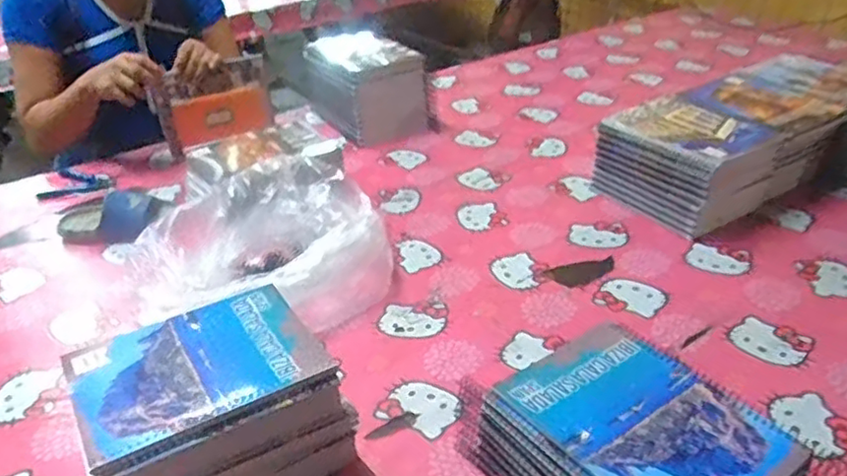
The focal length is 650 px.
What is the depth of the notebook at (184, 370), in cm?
55.4
